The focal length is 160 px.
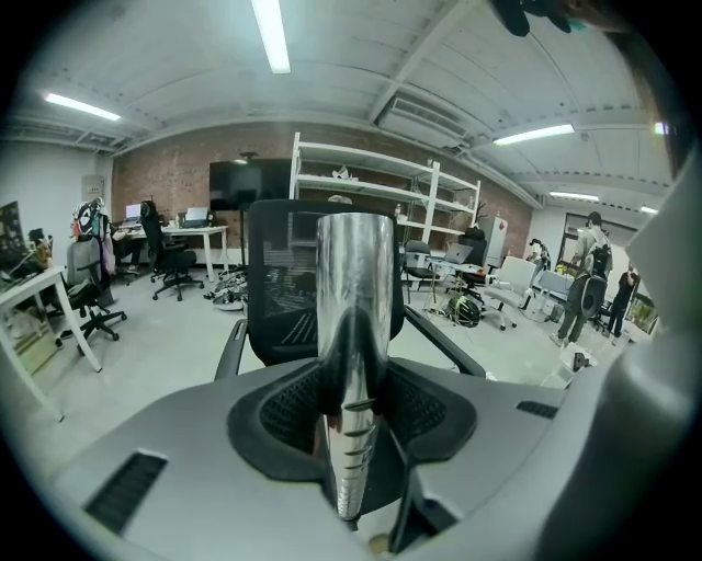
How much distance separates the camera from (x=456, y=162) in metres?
2.875

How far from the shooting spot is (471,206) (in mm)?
2652

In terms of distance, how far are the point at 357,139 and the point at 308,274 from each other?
3164 millimetres

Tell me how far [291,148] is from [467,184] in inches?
123.42

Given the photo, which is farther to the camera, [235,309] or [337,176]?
[337,176]

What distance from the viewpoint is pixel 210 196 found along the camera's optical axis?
1921mm

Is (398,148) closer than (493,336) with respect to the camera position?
No

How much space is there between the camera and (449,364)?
1178mm

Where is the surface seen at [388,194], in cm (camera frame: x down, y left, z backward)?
(-140.8, -66.1, -258.7)

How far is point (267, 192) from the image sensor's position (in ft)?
6.883

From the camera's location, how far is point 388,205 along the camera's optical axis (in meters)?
2.924

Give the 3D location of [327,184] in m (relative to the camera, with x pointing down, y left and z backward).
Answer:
(-1.431, 0.334, -2.339)

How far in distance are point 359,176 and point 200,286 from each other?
3.023 meters

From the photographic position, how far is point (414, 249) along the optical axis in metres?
2.370

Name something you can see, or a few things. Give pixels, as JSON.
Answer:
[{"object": "chrome vacuum wand", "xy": [353, 319]}]

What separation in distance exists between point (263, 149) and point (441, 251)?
4.038m

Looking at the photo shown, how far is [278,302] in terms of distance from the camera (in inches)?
17.38

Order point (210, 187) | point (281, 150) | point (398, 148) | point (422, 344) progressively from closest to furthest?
point (422, 344) → point (210, 187) → point (281, 150) → point (398, 148)
